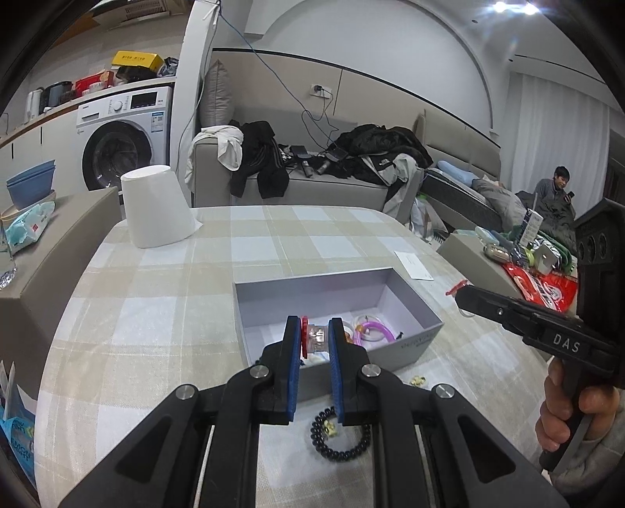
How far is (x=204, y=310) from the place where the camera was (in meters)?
0.256

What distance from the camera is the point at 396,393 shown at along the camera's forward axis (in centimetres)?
6.6

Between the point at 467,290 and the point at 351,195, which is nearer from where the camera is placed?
the point at 467,290

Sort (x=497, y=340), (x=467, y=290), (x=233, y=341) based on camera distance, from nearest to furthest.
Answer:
(x=467, y=290) → (x=233, y=341) → (x=497, y=340)

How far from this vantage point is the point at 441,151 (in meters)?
1.992

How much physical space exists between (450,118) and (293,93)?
1.663m

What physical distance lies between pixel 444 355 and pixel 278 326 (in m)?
0.205

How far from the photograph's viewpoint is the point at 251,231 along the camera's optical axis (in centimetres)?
42.9

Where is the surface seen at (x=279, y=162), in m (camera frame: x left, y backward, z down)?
(0.183, -1.231, -0.575)

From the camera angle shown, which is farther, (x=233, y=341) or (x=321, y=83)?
(x=321, y=83)

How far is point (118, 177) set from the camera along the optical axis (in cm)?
94.2

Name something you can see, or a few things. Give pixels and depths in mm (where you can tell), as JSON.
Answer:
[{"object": "grey open box", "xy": [418, 344], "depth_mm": 205}, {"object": "black bead bracelet", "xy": [340, 439]}, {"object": "red cap", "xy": [304, 337]}, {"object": "upturned white bucket", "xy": [158, 206], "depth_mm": 312}]

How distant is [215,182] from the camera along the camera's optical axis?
101.2cm

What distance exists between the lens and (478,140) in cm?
210.6

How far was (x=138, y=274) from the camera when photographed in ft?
0.908

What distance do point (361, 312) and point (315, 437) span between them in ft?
0.553

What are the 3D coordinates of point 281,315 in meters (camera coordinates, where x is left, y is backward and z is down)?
(0.033, -0.252, 0.052)

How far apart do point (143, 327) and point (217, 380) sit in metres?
0.109
